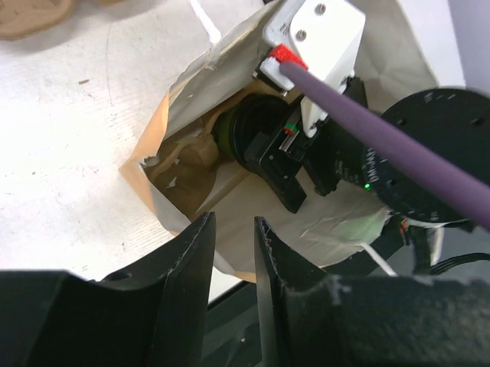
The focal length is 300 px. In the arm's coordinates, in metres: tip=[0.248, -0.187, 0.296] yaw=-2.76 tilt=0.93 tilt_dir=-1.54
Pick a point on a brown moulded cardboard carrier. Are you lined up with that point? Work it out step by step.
Brown moulded cardboard carrier: pixel (179, 173)
Going straight down, the gripper lands at: (158, 193)
Gap right in the picture ≈ 0.026 m
Gap up in the picture ≈ 0.024 m
Picture right, in the arm's axes = (cos(yaw), sin(yaw)) = (cos(-2.76), sin(-2.76)) = (-0.928, -0.372)
Picture up, in the arm's axes = (-sin(yaw), cos(yaw)) = (0.372, -0.928)
Move = gap right * picture right + gap up * picture up = 0.026 * (-0.928, -0.372) + 0.024 * (0.372, -0.928) = (-0.015, -0.032) m
New position = tip + move = (0.248, -0.187) + (-0.015, -0.032) = (0.233, -0.219) m
Length of the move = sqrt((-0.015)^2 + (-0.032)^2) = 0.035 m
Lined up (within 0.02 m)? 0.035 >= 0.02, so no
